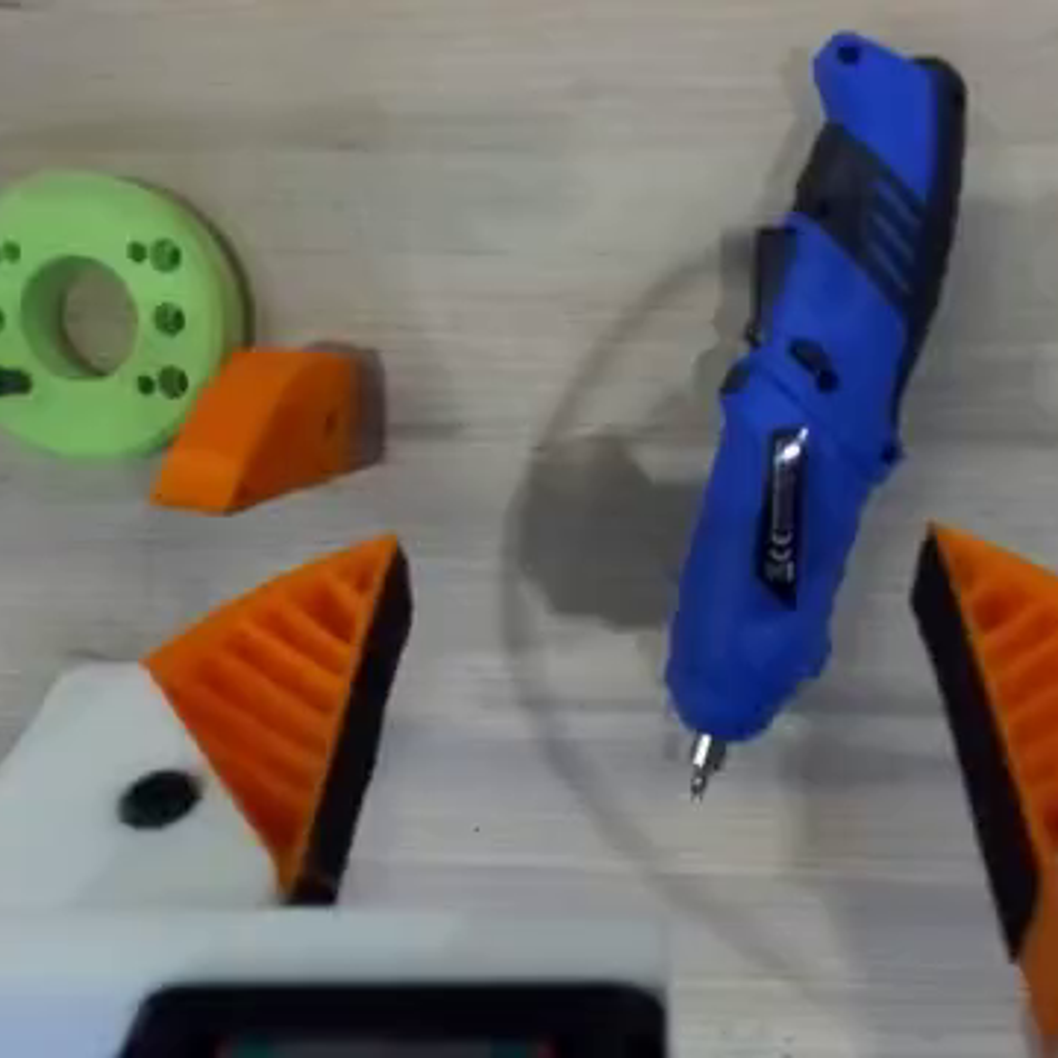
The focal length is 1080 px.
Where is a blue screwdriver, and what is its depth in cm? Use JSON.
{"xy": [809, 515], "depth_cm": 30.4}
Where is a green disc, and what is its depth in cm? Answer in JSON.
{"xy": [89, 310], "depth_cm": 34.9}
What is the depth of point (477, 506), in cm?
35.2
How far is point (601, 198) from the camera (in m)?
0.34
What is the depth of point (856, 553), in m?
0.35
